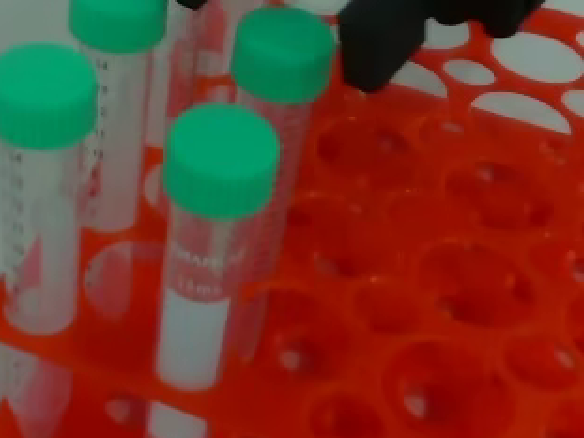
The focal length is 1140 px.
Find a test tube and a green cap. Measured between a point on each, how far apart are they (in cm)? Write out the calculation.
Test tube: at (40, 87), depth: about 21.2 cm
Green cap: at (220, 153), depth: about 20.4 cm
Difference in the image plane: about 3.5 cm
Depth difference = 21.2 - 20.4 = 0.8 cm
Straight-line distance = sqrt(difference in the image plane^2 + depth difference^2) = sqrt(3.5^2 + 0.8^2) = 3.6 cm
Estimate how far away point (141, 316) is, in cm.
25.7
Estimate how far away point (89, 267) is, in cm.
27.0
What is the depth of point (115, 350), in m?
0.25
